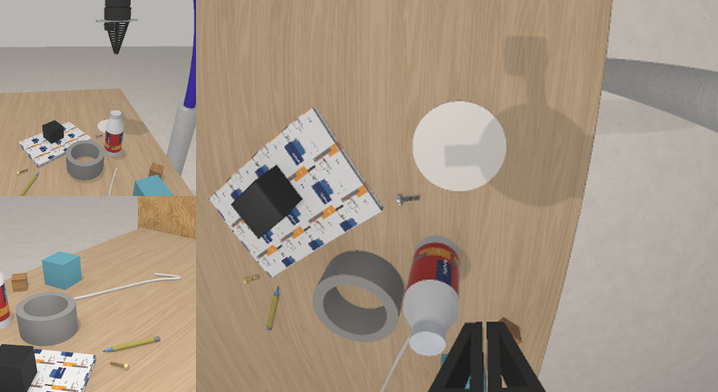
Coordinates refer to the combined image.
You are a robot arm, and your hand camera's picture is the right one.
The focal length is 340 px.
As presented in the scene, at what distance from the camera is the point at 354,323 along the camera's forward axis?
0.389 meters

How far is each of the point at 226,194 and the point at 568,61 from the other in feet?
1.314

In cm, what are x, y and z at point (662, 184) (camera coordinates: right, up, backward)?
(66.7, 4.8, -98.0)

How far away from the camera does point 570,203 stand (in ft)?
1.167

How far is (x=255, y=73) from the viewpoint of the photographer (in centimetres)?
30.4

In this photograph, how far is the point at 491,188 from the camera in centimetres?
35.1

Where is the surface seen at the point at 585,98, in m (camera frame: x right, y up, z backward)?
(0.124, 0.098, -0.311)

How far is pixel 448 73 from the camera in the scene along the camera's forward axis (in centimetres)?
30.7

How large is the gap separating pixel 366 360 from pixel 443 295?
0.266m

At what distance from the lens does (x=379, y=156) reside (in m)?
0.340

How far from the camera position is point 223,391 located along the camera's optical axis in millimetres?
536

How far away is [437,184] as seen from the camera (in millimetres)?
346

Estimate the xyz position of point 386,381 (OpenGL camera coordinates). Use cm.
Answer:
(-11.6, -28.5, -47.2)

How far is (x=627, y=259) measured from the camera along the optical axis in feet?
3.591
